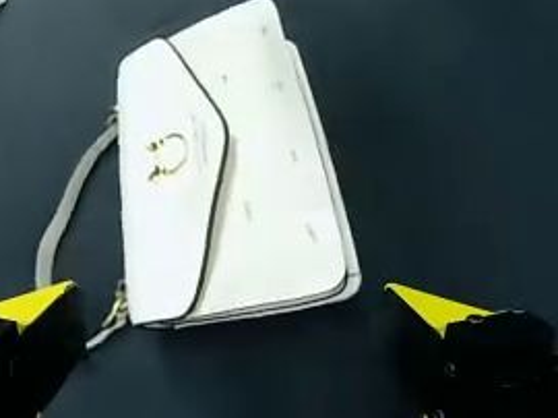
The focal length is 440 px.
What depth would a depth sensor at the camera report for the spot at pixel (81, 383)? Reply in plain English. Somewhere near 29.1 centimeters.
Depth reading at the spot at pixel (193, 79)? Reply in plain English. About 26.8 centimeters from the camera.
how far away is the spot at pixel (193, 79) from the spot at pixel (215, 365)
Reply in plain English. Close to 18.8 centimeters.
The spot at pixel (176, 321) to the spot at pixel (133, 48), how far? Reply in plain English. Straight line: 26.2 centimeters.
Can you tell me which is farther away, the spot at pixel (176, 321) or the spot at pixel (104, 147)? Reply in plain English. The spot at pixel (104, 147).
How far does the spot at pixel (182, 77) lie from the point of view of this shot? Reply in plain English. I'd estimate 27.1 centimeters.
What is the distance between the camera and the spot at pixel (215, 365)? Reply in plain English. The depth is 27.6 centimeters.
